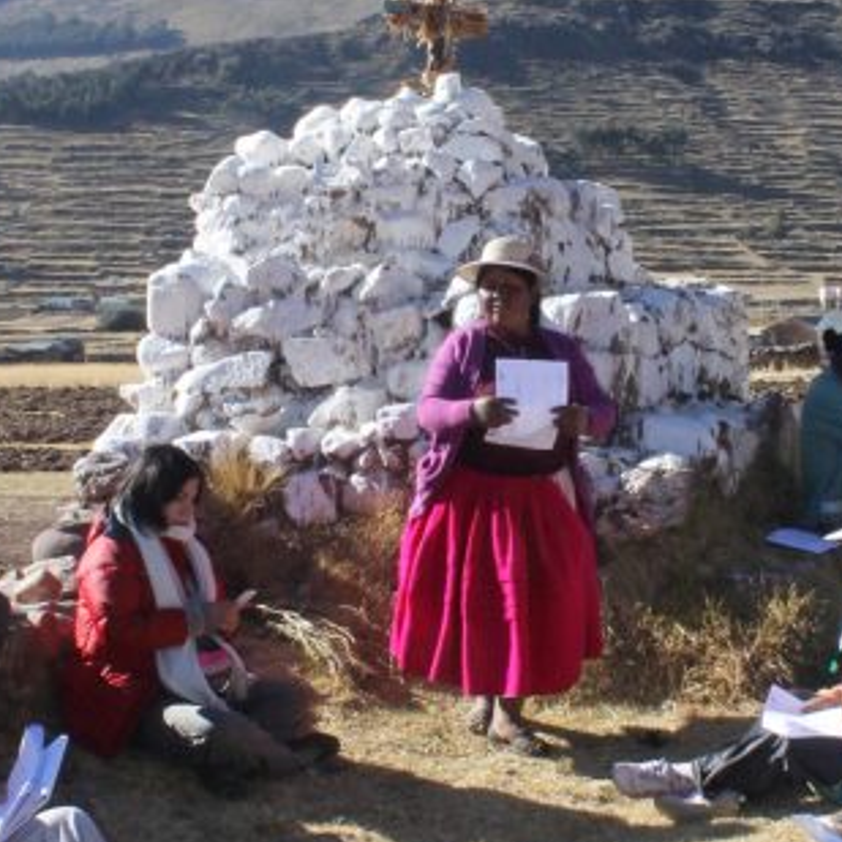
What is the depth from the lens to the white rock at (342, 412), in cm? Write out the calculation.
Edges: (310, 411), (385, 404)
Actual size across the line of sight ≈ 32.6 cm
Apparent size = sqrt((385 - 310)^2 + (411 - 404)^2) = 75 px
Focal length ≈ 1820 px
Distance from the camera = focal length * actual size / apparent size = 1820 * 32.6 / 75 = 791.1 cm
